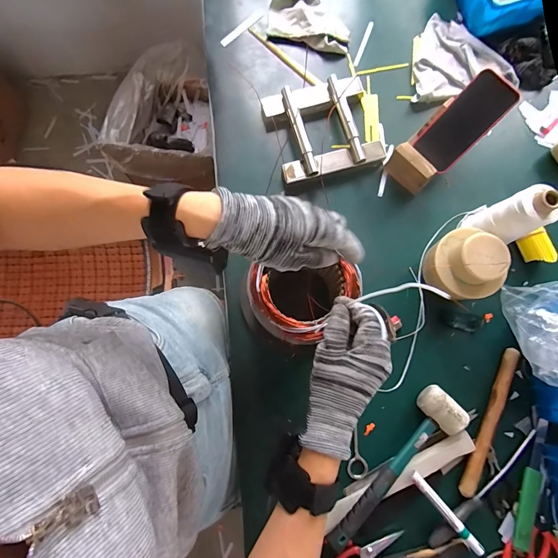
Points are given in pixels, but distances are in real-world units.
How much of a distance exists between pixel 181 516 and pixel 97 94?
1.677 m

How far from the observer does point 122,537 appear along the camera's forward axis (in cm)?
19.5

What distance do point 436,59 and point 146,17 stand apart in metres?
1.170

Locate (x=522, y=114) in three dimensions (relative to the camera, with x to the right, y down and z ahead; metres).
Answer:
(0.474, -0.321, 0.660)

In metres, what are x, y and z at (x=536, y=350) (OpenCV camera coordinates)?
(0.379, 0.105, 0.499)

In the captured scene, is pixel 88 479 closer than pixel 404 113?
Yes

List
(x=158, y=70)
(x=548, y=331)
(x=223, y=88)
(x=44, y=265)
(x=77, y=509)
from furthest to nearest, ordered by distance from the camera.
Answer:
(x=158, y=70)
(x=44, y=265)
(x=223, y=88)
(x=548, y=331)
(x=77, y=509)

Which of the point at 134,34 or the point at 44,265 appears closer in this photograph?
the point at 44,265

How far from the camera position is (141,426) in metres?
0.287

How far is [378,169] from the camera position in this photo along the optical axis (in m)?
0.641

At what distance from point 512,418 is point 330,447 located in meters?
0.450

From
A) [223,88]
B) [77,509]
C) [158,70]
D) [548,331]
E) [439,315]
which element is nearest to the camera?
[77,509]

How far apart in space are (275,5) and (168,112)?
2.086 feet

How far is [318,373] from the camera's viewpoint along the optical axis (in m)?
0.319

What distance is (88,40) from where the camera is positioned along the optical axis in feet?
4.229

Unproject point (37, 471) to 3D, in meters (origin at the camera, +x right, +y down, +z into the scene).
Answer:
(-0.125, 0.100, 0.175)

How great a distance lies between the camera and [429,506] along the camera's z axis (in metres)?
0.534

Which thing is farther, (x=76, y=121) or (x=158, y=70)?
(x=76, y=121)

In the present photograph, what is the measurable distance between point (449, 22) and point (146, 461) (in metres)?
0.918

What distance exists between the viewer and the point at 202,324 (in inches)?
23.41

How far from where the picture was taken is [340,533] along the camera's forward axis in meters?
0.492

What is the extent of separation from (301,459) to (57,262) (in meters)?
0.747

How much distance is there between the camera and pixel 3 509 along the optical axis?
0.158 metres
